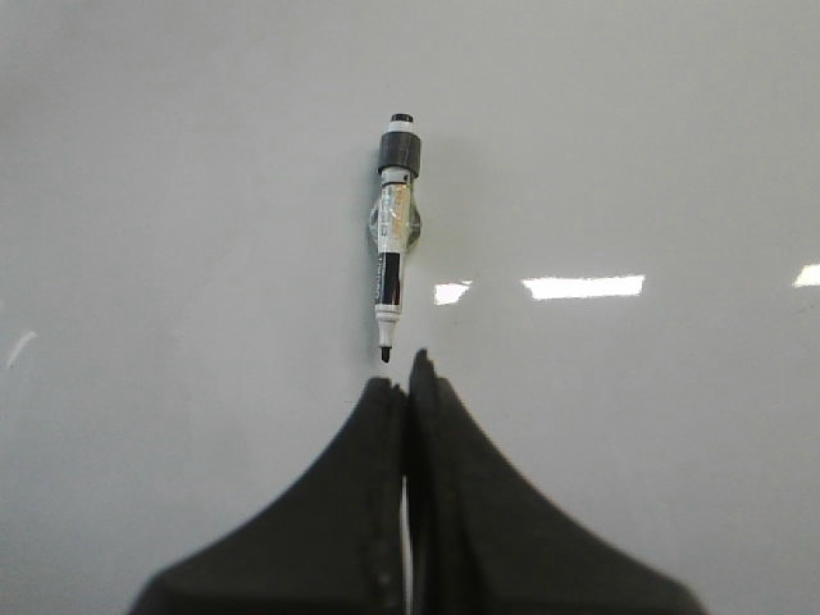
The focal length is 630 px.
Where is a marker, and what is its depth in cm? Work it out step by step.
Position in the image: (400, 153)
Endpoints: (396, 323), (399, 114)
Span in the image = √((399 − 396)² + (323 − 114)²) = 209 px
Real span ≈ 11.6 cm
Distance = focal length × real span ÷ span in the image = 630 × 11.6 ÷ 209 = 35.0 cm
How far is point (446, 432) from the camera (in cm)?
9.9
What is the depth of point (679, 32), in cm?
39.1
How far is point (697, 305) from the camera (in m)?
0.37
